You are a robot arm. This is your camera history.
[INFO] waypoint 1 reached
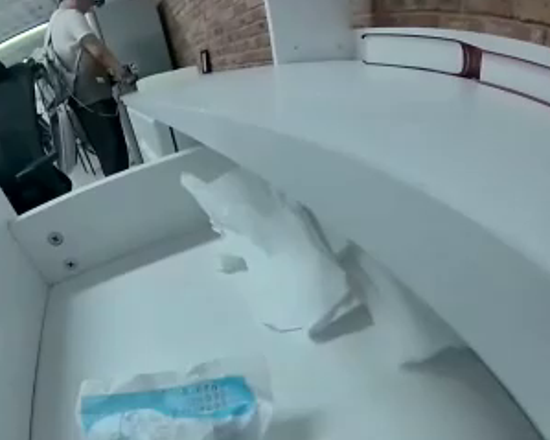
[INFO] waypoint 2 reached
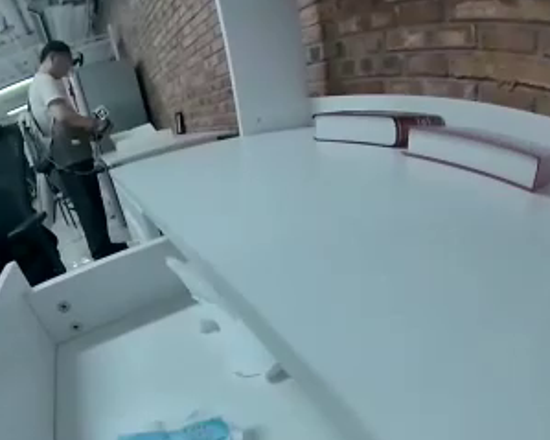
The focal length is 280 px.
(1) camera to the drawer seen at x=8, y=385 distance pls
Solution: roughly 111mm
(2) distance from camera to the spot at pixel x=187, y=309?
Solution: roughly 288mm
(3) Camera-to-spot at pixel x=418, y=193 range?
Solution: roughly 209mm
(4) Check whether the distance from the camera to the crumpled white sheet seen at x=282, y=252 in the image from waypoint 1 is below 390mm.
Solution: yes
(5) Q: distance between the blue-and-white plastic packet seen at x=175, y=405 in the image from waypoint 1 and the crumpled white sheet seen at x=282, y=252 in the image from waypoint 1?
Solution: roughly 134mm
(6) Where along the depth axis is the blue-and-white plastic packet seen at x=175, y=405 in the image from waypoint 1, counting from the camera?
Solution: roughly 89mm
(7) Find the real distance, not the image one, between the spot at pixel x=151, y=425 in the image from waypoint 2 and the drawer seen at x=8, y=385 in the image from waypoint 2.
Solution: roughly 117mm
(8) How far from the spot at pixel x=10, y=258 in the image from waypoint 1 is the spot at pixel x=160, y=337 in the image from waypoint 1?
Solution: roughly 156mm
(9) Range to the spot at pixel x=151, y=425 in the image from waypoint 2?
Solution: roughly 156mm
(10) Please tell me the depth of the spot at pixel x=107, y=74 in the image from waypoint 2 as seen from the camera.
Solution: roughly 2184mm
